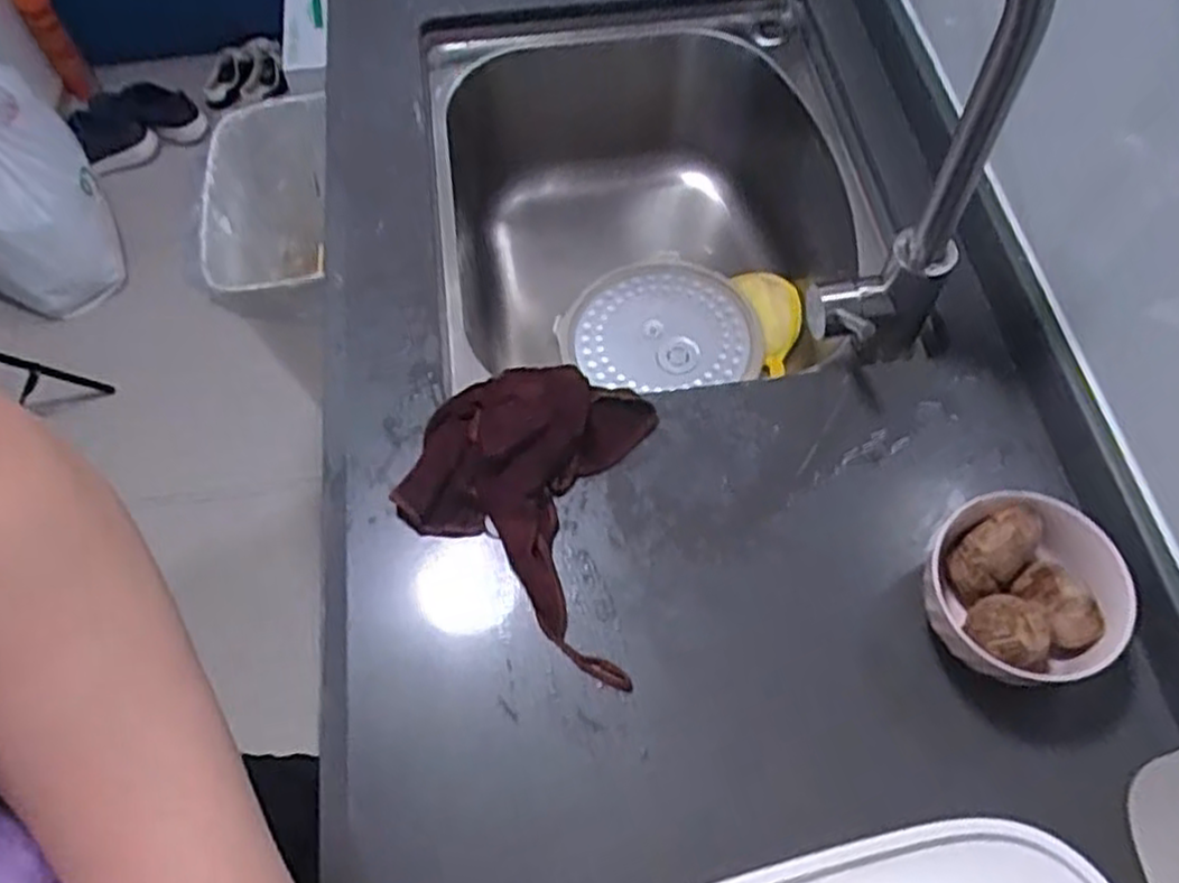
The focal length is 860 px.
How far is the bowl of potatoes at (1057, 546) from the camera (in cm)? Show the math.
Edges: (923, 590), (1136, 590)
Physical size: about 13.0 cm
Size in pixels = 1136 - 923 = 213 px
Distance = focal length * physical size / size in pixels = 860 * 13.0 / 213 = 52.5 cm
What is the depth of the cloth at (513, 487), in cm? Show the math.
Edges: (574, 366), (576, 666)
Physical size: about 20.2 cm
Size in pixels = sqrt((576 - 574)^2 + (666 - 366)^2) = 300 px
Distance = focal length * physical size / size in pixels = 860 * 20.2 / 300 = 57.9 cm
